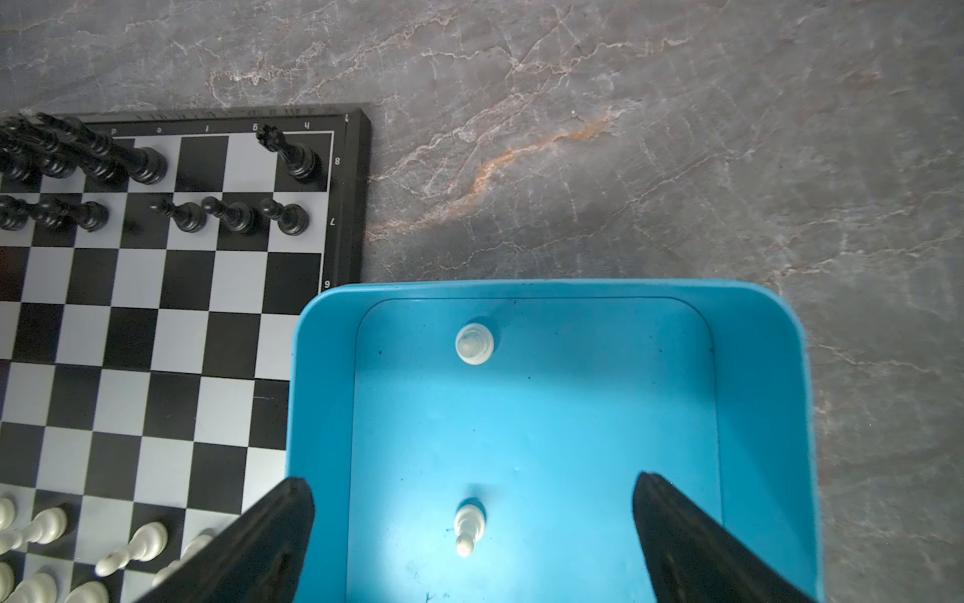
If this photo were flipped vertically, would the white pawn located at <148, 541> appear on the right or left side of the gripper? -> left
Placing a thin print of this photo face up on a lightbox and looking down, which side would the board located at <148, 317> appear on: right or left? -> left
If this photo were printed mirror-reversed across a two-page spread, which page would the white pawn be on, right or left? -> right
